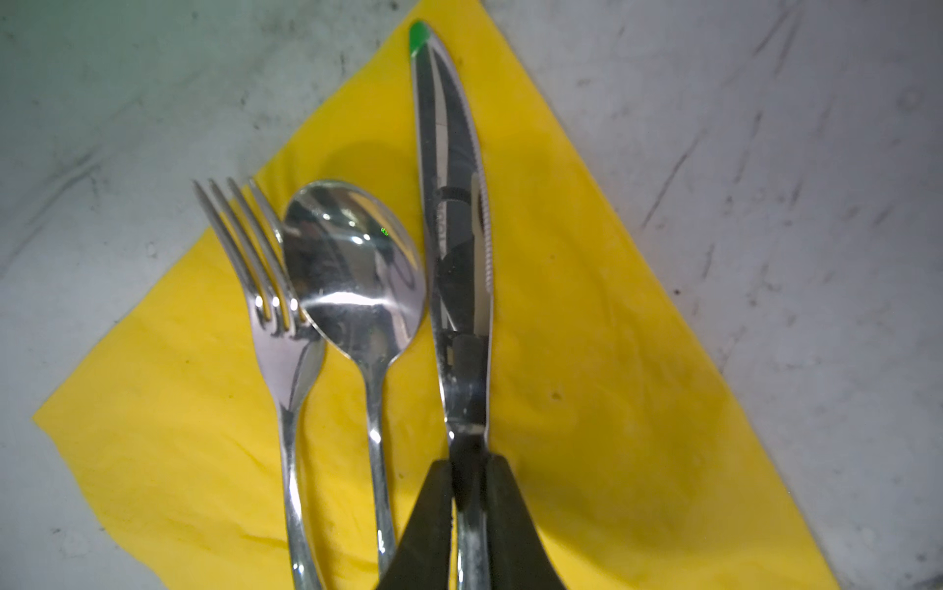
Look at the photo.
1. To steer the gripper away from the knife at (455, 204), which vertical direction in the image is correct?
down
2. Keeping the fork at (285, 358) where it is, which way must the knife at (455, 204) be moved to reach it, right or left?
left
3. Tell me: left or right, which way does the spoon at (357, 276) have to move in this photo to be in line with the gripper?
right
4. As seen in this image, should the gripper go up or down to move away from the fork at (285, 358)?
down
